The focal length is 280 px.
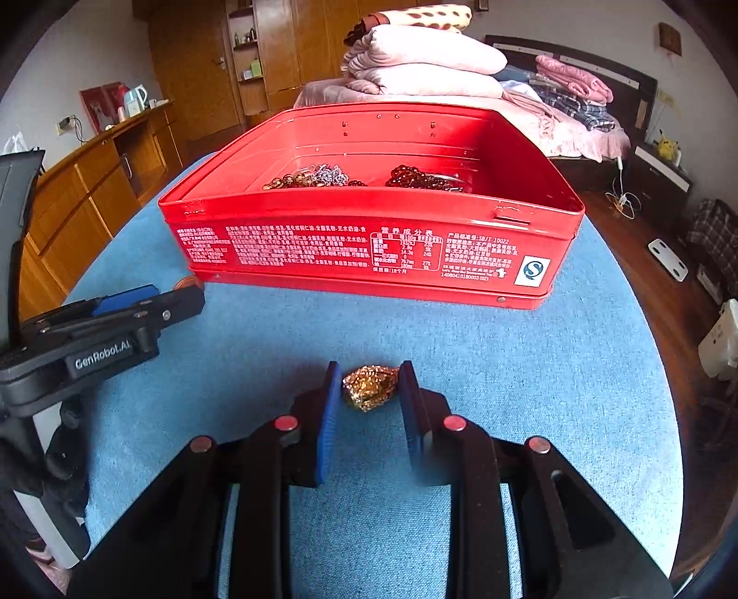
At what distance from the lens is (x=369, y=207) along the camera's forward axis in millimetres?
119

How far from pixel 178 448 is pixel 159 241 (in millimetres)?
224

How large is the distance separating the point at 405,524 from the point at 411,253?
122 mm

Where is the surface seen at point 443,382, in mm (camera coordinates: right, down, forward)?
(34, 38, 126)

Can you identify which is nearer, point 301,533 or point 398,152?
point 301,533

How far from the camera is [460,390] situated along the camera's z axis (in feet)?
0.402

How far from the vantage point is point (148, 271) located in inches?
7.87

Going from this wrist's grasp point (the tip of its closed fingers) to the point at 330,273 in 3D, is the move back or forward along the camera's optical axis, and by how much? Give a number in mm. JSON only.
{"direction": "forward", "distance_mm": 26}

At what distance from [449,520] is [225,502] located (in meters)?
0.083

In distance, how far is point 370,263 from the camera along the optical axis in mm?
144

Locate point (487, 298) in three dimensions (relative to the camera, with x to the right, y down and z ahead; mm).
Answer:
(65, -2, 149)

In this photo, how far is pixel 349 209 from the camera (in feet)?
0.398

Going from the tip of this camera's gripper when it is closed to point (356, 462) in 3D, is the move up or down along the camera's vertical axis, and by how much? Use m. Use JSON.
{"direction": "down", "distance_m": 0.030}

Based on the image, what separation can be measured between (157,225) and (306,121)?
0.712 ft

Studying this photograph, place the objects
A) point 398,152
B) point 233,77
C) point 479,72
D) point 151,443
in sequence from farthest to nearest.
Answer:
point 233,77 → point 479,72 → point 398,152 → point 151,443

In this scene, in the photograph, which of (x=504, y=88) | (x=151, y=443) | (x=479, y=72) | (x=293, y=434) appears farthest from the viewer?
(x=504, y=88)

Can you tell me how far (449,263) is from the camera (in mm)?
135

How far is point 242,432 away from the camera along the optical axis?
0.372ft

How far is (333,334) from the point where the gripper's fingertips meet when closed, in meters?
0.034

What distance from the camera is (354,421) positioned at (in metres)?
0.117

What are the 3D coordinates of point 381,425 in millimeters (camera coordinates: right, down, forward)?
(5, 54, 115)

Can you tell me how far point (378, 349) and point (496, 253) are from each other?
7.5 centimetres

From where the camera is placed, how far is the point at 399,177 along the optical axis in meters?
0.194

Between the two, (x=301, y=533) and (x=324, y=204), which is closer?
(x=301, y=533)

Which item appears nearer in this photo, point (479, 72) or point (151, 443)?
point (151, 443)

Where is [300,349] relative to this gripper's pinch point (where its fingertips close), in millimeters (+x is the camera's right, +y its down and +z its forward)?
(-38, -12, 13)

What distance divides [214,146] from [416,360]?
328.8 centimetres
